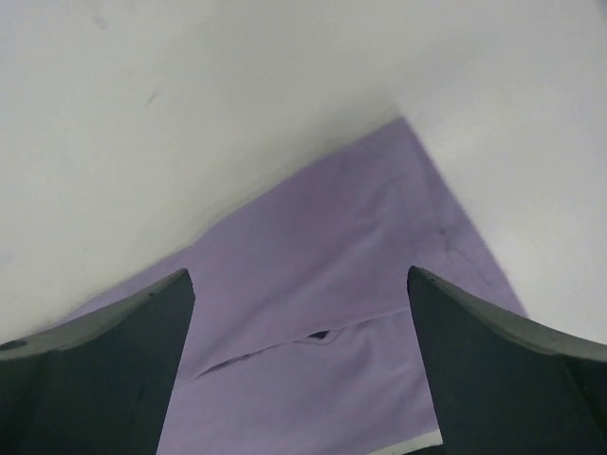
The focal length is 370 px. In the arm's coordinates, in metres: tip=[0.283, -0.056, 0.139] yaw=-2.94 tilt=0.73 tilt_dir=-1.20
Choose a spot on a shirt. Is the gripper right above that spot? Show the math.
Shirt: pixel (313, 285)
Where the gripper would land: (328, 227)
Offset right in the picture: about -0.010 m
Offset up in the picture: about -0.046 m
Picture right, in the arm's axes = (cos(yaw), sin(yaw)) = (cos(-2.94), sin(-2.94)) = (-0.980, -0.200)
Picture up, in the arm's axes = (-sin(yaw), cos(yaw)) = (0.200, -0.980)
Move = offset right * picture right + offset up * picture up = -0.010 * (-0.980, -0.200) + (-0.046) * (0.200, -0.980) = (0.001, 0.047) m
Goal = tip + move = (0.283, -0.056) + (0.001, 0.047) = (0.284, -0.009) m
Distance to move = sqrt(0.001^2 + 0.047^2) = 0.047 m
Lined up (within 0.02 m)? 0.047 >= 0.02, so no
